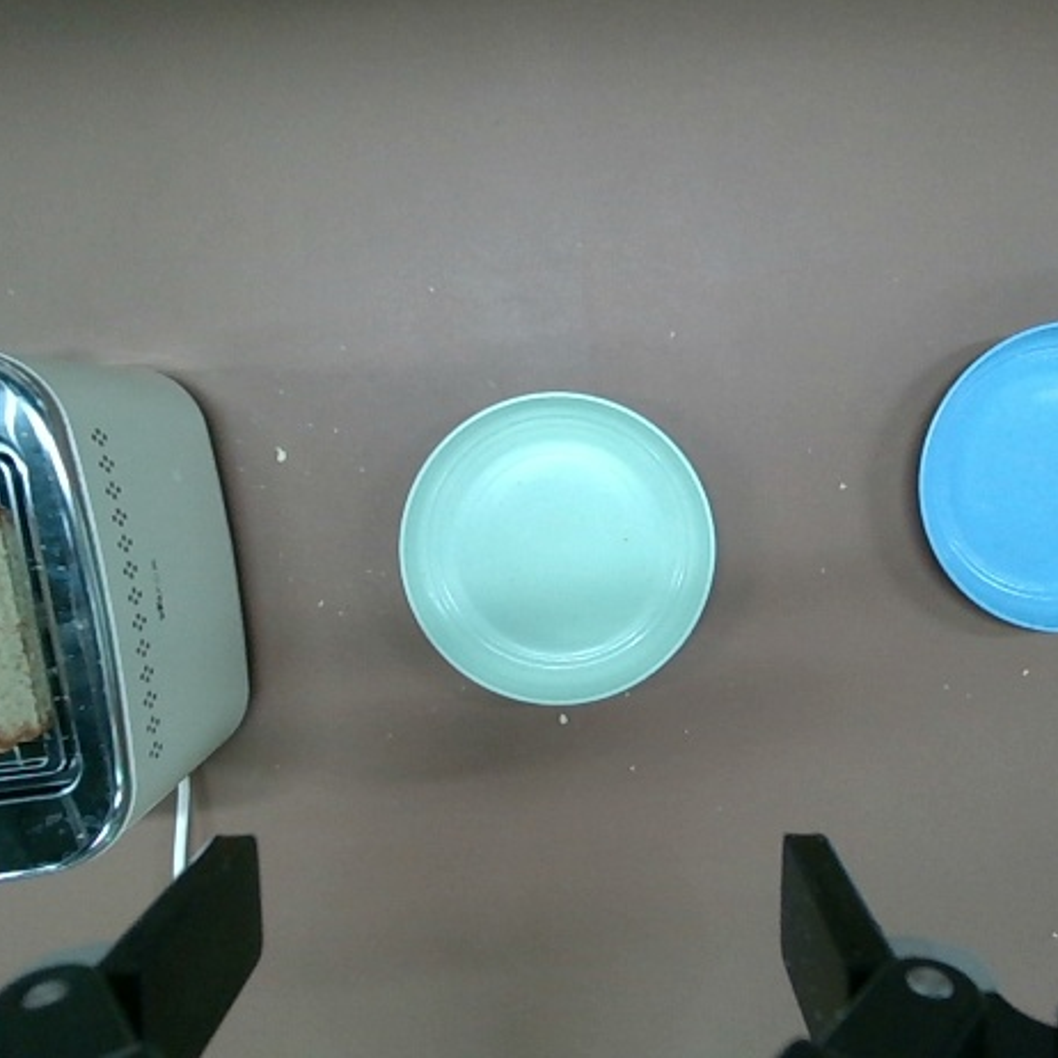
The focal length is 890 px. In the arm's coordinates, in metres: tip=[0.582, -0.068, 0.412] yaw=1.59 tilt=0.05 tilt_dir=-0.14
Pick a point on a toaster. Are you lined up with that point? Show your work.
Toaster: pixel (33, 612)
Spot straight below the gripper: (569, 528)
Offset right in the picture ≈ -0.240 m
Offset up in the picture ≈ -0.009 m
Picture right, in the arm's axes = (cos(yaw), sin(yaw)) = (cos(1.59), sin(1.59)) = (-0.019, 1.000)
Picture up, in the arm's axes = (-sin(yaw), cos(yaw)) = (-1.000, -0.019)
Move = offset right * picture right + offset up * picture up = -0.240 * (-0.019, 1.000) + (-0.009) * (-1.000, -0.019) = (0.014, -0.240) m
Target = tip + move = (0.582, -0.068) + (0.014, -0.240) = (0.596, -0.308) m
Length of the move = sqrt(0.014^2 + (-0.240)^2) = 0.240 m
Lined up (within 0.02 m)? 0.240 >= 0.02, so no
